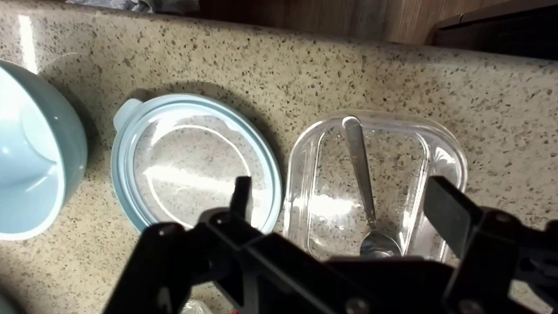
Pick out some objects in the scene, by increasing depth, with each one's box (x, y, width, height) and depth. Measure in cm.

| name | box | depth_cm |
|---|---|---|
| metal spoon | [342, 116, 59, 142] | 30.6 |
| clear glass container | [283, 110, 184, 150] | 32.6 |
| clear blue-rimmed lid | [112, 94, 170, 139] | 33.6 |
| light blue bowl | [0, 60, 88, 180] | 36.6 |

